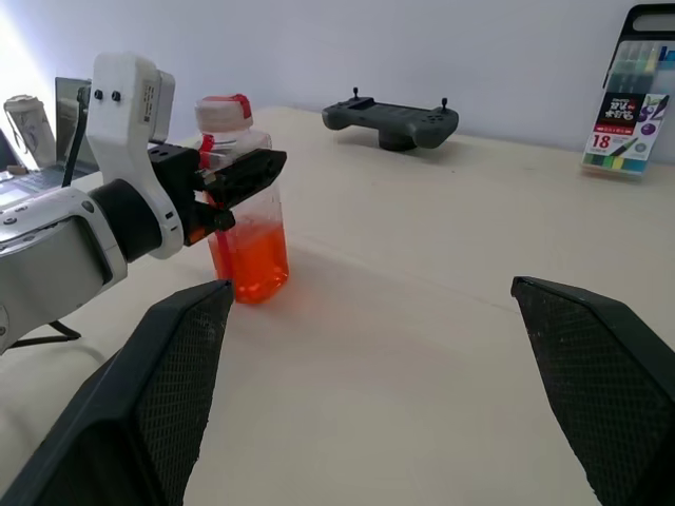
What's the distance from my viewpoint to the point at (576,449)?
77 mm
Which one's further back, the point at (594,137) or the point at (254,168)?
The point at (594,137)
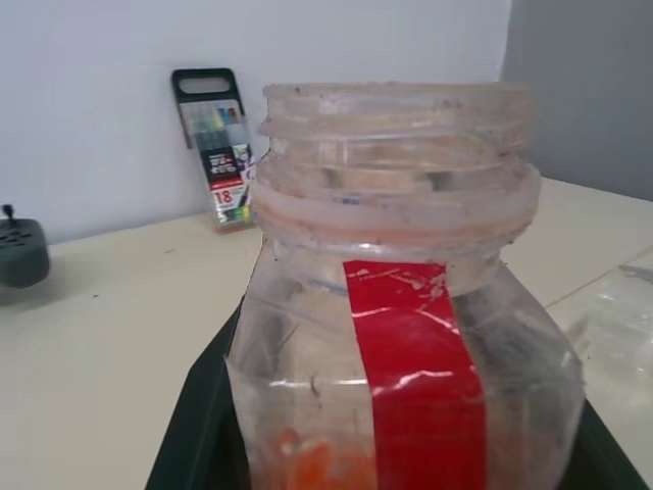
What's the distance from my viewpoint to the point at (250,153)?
504 mm
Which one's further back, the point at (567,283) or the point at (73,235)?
The point at (73,235)
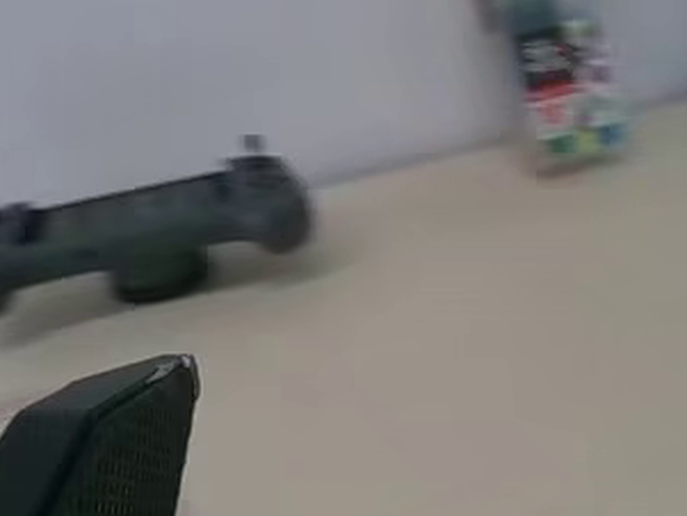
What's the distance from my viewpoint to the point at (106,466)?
78 mm
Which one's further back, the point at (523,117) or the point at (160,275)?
The point at (523,117)
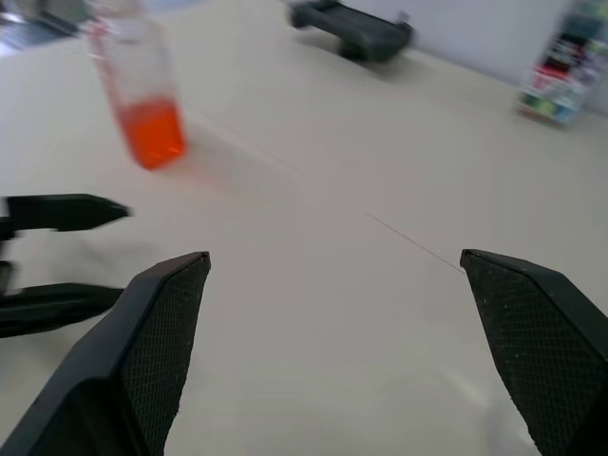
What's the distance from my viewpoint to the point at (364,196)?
378 mm
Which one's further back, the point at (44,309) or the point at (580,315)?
The point at (44,309)
